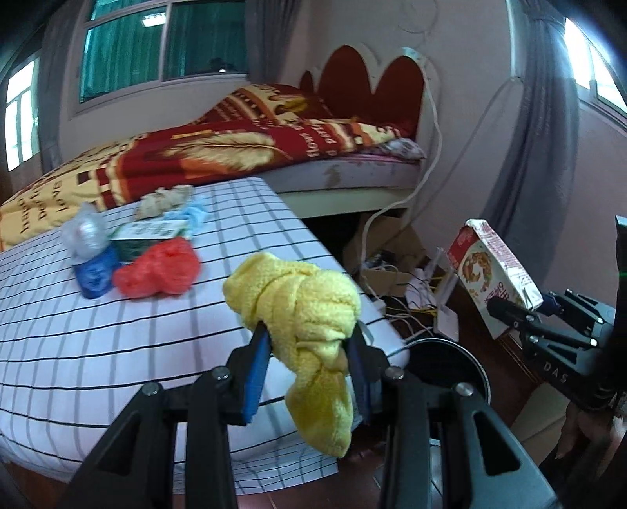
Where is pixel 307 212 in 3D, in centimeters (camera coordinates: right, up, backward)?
(0.3, 18.2, -77.6)

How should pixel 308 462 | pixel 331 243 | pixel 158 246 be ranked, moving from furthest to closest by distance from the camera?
pixel 331 243 > pixel 308 462 > pixel 158 246

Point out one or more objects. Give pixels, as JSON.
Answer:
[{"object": "tabletop", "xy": [98, 352]}]

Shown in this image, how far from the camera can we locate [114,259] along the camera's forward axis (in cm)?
23.8

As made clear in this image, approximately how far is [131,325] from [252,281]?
18.5 cm

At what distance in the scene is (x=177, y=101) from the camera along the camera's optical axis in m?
1.363

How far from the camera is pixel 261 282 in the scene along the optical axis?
0.362ft

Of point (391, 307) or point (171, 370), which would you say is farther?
point (391, 307)

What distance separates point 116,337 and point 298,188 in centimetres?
63.2

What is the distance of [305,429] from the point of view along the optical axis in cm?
10.6

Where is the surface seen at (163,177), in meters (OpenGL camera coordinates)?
(-0.351, 0.222, -0.485)

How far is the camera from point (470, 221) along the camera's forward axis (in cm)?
19.1

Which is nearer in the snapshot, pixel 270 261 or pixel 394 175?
pixel 270 261

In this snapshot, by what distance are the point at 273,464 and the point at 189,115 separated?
2132 mm

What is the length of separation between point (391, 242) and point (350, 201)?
0.334m

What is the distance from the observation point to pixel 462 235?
0.200m

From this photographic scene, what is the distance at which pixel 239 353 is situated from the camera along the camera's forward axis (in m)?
0.093

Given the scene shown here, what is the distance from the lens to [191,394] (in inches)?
2.56
